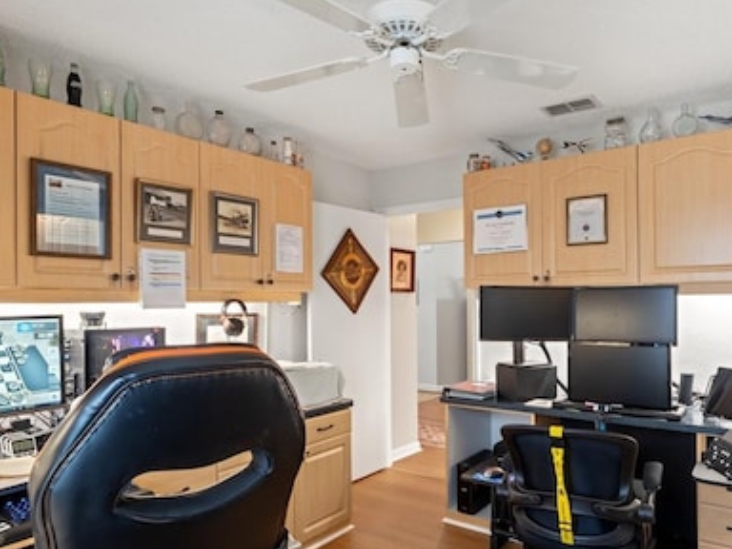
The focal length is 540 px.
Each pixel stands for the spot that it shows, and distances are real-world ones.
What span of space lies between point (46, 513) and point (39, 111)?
6.45 feet

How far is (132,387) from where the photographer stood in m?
0.91

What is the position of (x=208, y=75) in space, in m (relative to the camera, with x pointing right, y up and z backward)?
(-0.78, 0.99, -2.87)

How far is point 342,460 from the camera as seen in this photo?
3175mm

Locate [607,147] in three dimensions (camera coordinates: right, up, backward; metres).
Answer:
(1.47, 0.76, -3.23)

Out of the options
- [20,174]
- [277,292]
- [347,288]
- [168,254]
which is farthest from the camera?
[347,288]

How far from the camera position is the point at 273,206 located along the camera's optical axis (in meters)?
3.28

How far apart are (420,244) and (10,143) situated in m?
5.32

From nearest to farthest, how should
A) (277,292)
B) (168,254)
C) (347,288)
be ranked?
1. (168,254)
2. (277,292)
3. (347,288)

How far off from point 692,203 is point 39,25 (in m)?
3.12

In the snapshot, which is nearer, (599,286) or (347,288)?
(599,286)

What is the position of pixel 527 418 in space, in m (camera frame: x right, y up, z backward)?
(0.98, -0.87, -3.14)

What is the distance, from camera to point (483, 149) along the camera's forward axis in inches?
153

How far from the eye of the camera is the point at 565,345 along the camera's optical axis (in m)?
3.38

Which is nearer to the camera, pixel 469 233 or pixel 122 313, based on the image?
pixel 122 313

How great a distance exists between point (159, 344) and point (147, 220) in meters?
0.64

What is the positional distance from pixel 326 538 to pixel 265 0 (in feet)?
8.99

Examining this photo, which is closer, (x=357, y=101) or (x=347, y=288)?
(x=357, y=101)

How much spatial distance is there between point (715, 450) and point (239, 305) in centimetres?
264

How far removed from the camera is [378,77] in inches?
111

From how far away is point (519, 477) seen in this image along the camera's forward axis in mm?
2085

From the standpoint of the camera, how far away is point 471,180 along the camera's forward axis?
3555mm

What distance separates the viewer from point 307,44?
2.48 metres
